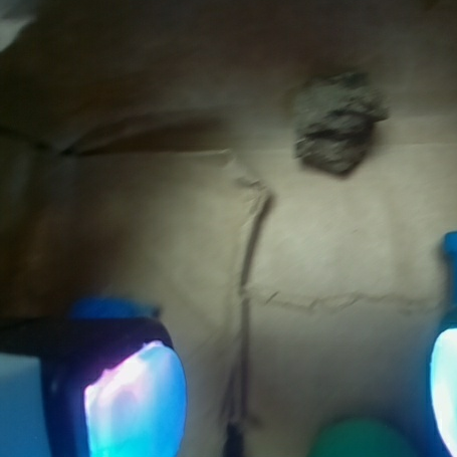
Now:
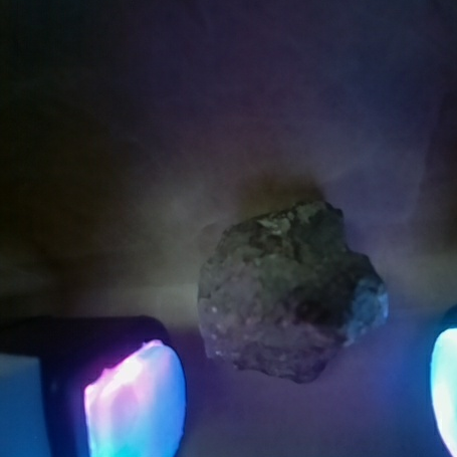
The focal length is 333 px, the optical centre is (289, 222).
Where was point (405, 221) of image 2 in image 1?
[403, 92]
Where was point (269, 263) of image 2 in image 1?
[334, 89]
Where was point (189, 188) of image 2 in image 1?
[286, 61]
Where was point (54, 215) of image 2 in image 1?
[203, 74]
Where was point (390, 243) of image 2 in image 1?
[394, 106]
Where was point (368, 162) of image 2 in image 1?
[385, 52]
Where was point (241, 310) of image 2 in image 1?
[320, 109]
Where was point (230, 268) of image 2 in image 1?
[314, 91]
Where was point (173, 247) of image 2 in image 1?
[267, 102]
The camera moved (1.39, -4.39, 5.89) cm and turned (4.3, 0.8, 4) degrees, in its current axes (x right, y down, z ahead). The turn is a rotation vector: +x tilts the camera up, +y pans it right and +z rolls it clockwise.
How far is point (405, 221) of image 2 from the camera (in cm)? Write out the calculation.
In image 1: (403, 92)
Lens distortion: small
Corrected for the turn = (403, 92) rotated by (-4.3, -0.8, -4) degrees = (387, 113)
Parallax in y = 113 - 221 = -108 px
Pixels from centre = 113 - 222 = -109 px
Depth = (focal length * move down - pixels from centre * move ahead) / parallax = (333 * (-4.39) - (-109) * 5.89) / (-108) = (-1461.87 - (-642.01)) / (-108) = -819.86 / (-108) = 7.6 cm
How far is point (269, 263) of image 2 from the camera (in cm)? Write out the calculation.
In image 1: (334, 89)
Lens distortion: small
Corrected for the turn = (334, 89) rotated by (-4.3, -0.8, -4) degrees = (320, 115)
Parallax in y = 115 - 263 = -148 px
Pixels from centre = 115 - 222 = -107 px
Depth = (focal length * move down - pixels from centre * move ahead) / parallax = (333 * (-4.39) - (-107) * 5.89) / (-148) = (-1461.87 - (-630.23)) / (-148) = -831.64 / (-148) = 5.6 cm
